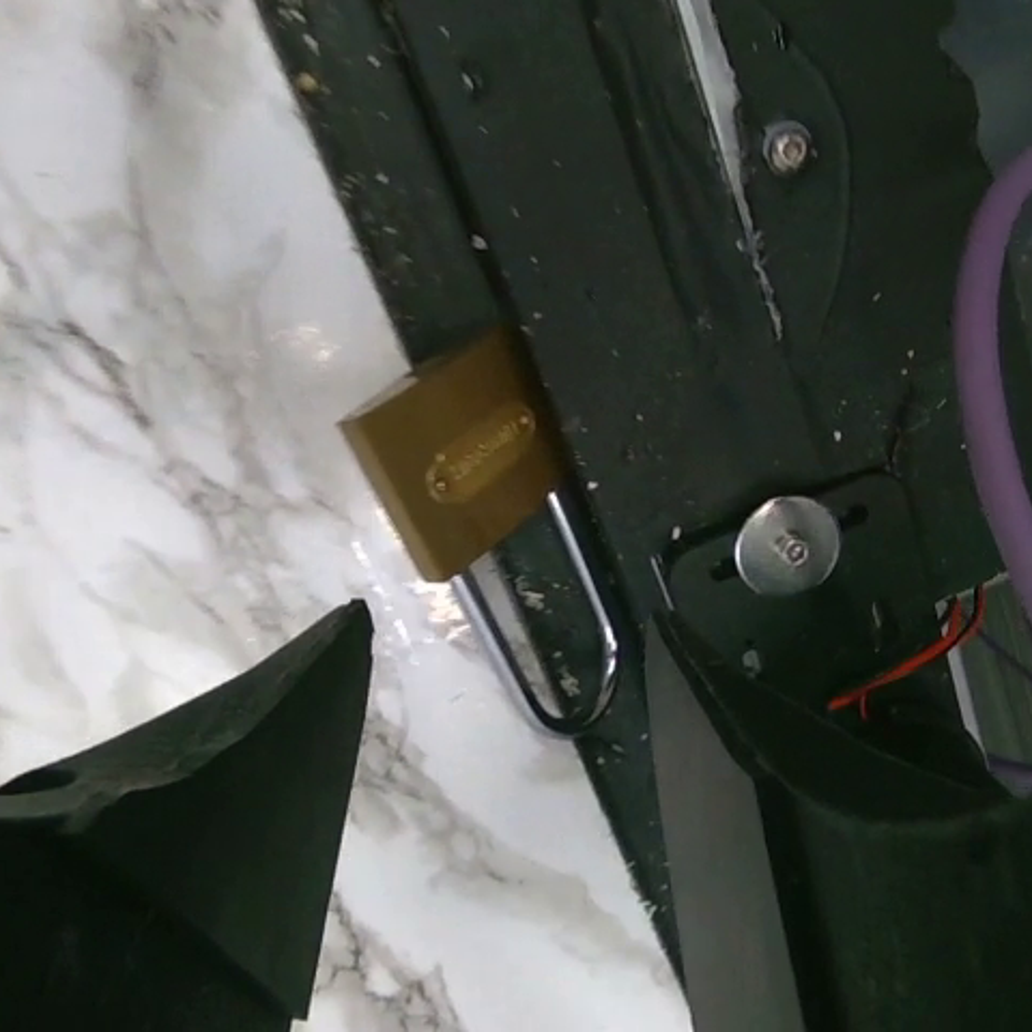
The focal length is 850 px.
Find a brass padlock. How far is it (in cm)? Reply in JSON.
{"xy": [456, 446], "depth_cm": 20.3}
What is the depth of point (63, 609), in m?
0.222
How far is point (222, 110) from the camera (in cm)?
18.8
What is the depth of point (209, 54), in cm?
18.4
